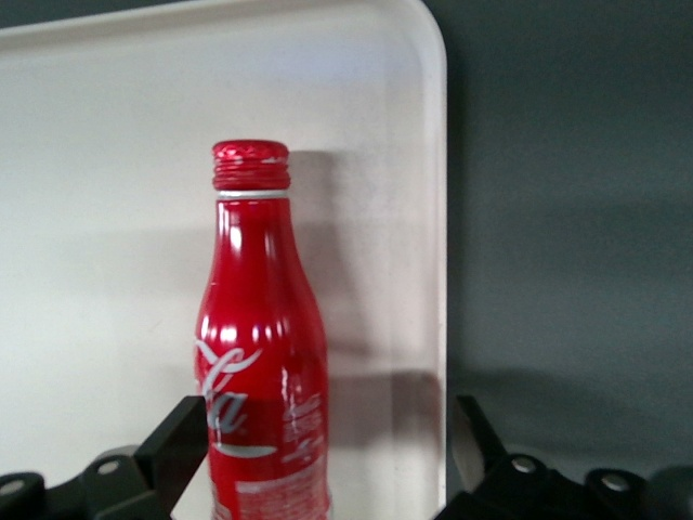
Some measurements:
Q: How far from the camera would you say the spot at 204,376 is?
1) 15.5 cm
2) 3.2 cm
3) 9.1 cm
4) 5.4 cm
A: 1)
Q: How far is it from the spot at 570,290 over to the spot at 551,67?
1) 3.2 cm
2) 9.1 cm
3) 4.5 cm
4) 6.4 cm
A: 2)
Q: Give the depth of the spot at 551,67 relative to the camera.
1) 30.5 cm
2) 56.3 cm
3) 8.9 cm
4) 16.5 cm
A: 4)
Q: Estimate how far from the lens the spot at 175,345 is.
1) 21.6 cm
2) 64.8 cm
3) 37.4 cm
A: 1)
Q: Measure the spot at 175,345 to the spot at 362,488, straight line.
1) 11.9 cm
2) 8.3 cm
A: 1)
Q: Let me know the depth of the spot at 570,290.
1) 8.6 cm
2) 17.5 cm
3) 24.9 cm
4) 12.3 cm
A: 2)
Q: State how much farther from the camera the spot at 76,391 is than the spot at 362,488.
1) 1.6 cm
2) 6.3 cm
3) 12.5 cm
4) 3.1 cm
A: 4)
